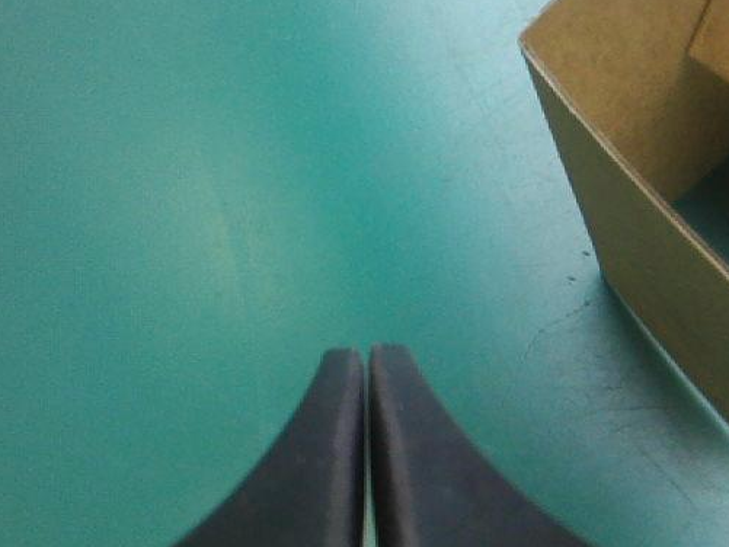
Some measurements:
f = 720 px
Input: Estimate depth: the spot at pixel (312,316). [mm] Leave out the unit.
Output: 382
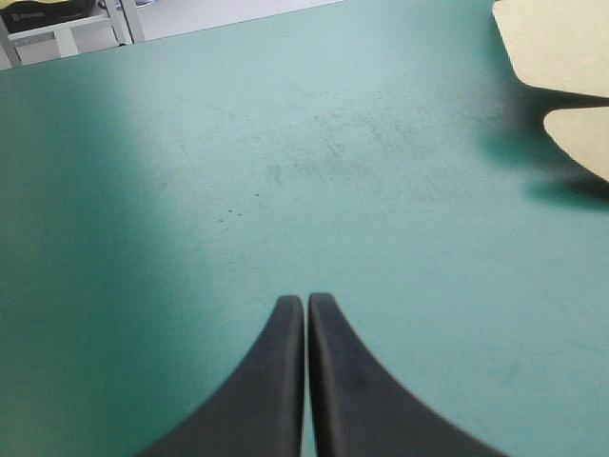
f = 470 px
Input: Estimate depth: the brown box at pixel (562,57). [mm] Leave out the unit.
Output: 453
